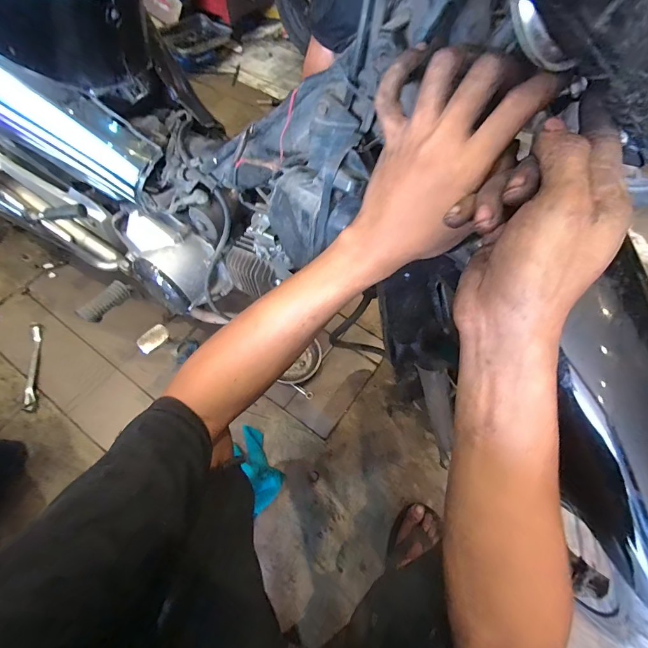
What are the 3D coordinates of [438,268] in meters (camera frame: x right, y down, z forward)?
(0.091, -0.044, 0.289)

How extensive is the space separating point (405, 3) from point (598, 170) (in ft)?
0.565

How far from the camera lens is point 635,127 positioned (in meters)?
0.191

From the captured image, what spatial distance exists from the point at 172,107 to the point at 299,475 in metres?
0.732

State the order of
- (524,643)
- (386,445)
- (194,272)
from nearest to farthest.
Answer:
1. (524,643)
2. (194,272)
3. (386,445)

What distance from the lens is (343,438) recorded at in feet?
2.718

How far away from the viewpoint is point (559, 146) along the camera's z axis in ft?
0.589

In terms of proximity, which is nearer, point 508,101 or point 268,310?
point 508,101

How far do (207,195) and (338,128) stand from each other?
0.307 metres

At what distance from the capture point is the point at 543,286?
0.175 metres

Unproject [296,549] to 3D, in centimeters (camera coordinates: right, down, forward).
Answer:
(-5.4, 45.4, 72.8)

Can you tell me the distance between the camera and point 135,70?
0.513m

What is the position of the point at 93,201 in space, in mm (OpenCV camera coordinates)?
(-414, -220, 648)

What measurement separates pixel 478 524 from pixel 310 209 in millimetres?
291

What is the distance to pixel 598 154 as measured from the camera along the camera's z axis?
0.635 feet

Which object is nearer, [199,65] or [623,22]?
[623,22]

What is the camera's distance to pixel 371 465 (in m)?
0.827

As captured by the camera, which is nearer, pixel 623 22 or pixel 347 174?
pixel 623 22

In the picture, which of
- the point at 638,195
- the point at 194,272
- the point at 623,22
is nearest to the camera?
the point at 623,22

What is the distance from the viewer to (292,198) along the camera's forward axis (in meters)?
0.359

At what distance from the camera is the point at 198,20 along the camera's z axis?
5.048 feet

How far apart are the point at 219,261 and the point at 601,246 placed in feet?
1.868

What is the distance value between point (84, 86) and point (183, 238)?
0.233 metres
